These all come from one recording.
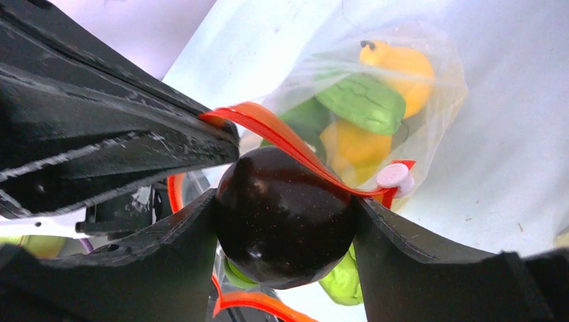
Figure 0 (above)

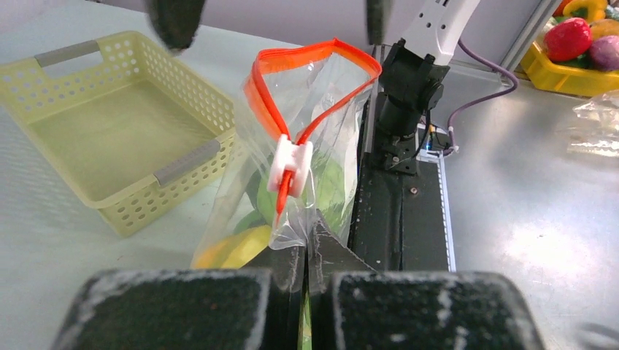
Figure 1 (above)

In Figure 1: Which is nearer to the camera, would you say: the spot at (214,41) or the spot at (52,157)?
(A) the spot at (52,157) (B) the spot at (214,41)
(A)
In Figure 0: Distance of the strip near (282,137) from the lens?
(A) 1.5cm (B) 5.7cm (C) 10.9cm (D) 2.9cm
(C)
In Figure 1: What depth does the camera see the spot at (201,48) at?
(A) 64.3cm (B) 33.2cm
(A)
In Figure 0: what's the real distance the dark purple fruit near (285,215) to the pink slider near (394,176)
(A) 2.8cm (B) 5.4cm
(B)
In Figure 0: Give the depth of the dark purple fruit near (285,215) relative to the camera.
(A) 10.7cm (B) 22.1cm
(A)
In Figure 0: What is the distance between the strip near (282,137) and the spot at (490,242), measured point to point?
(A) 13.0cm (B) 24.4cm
(B)
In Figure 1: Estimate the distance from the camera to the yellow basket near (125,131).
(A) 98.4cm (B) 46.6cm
(B)
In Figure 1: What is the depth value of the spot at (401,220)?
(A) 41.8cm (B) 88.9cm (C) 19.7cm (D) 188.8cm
(A)
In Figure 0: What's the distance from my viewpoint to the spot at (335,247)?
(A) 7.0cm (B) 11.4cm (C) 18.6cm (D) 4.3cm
(B)
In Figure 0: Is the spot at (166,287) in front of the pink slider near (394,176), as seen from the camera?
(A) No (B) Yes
(B)
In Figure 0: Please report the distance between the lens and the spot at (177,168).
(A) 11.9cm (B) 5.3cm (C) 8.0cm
(A)
